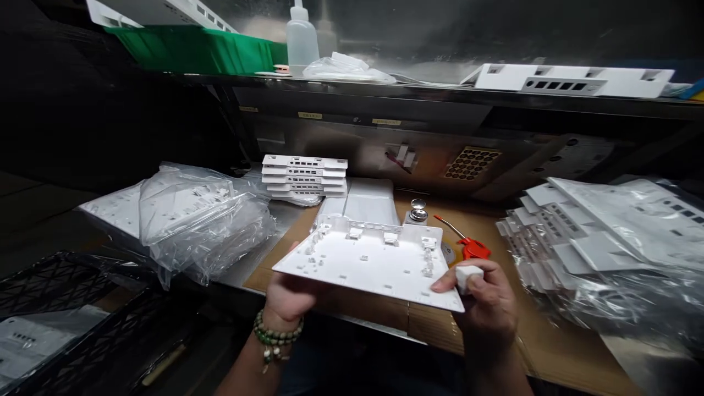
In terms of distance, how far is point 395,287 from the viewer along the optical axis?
203 mm

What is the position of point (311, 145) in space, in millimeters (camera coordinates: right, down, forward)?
(-135, -257, 618)

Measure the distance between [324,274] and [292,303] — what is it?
0.065 meters

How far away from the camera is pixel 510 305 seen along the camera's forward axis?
18.6 cm

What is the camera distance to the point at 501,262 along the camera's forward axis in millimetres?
417

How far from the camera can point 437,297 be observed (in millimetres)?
188

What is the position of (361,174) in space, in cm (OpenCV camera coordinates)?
(4.5, -12.0, 62.5)

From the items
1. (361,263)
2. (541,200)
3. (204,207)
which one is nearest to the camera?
(361,263)

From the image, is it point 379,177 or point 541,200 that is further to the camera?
point 379,177

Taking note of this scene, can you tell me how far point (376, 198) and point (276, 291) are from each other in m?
0.396

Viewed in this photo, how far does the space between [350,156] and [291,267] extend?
50.9 centimetres

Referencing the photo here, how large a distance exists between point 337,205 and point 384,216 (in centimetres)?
13.9

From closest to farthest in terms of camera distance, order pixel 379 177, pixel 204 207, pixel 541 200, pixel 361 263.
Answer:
pixel 361 263 < pixel 204 207 < pixel 541 200 < pixel 379 177

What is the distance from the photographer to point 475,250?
0.421 metres

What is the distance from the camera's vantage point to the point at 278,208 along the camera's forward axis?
54.5 centimetres

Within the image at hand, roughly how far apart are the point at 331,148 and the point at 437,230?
495 mm

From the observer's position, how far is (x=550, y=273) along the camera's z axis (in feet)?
1.037

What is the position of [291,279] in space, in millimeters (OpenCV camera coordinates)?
(-82, 151, 246)

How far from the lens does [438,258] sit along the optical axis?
0.849 ft

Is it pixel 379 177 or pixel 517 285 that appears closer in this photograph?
pixel 517 285

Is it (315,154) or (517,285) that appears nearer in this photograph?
(517,285)

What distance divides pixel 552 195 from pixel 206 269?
693mm

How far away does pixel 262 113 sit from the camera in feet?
1.898
